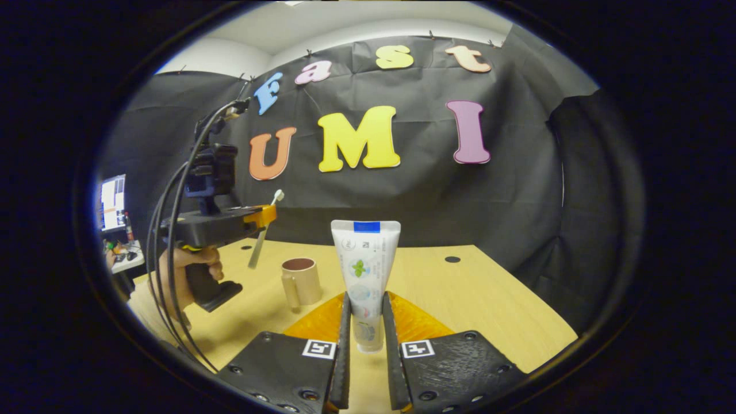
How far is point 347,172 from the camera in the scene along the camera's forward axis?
2.489 ft

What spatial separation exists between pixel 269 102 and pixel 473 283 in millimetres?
1460

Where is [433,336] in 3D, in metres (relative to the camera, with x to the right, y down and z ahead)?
(0.033, 0.072, 0.068)

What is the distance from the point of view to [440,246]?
0.68 meters

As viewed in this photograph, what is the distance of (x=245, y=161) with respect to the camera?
0.89m

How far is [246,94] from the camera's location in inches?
36.70

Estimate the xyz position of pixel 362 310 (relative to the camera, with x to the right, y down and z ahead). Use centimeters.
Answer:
(-0.5, 8.3, 11.9)

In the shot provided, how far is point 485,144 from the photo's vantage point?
571 millimetres

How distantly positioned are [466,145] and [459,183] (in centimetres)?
17.5

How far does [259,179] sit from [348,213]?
1.843ft

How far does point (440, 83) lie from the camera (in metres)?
0.61

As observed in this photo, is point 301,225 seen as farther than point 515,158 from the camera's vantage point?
Yes

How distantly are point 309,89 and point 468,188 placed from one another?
1020mm

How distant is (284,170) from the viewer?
826 millimetres

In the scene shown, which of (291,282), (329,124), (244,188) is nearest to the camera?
(291,282)

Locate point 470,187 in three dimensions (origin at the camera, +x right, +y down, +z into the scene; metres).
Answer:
(0.387, -0.105, 0.620)

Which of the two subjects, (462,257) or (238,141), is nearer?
(462,257)

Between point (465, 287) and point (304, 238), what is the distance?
69.0 centimetres

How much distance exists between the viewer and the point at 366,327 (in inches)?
4.78

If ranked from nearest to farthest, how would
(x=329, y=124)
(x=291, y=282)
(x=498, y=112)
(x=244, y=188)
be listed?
1. (x=291, y=282)
2. (x=498, y=112)
3. (x=329, y=124)
4. (x=244, y=188)

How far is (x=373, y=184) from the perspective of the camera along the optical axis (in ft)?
2.39

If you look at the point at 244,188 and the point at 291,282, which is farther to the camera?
the point at 244,188

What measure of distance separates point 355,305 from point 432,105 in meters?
0.84
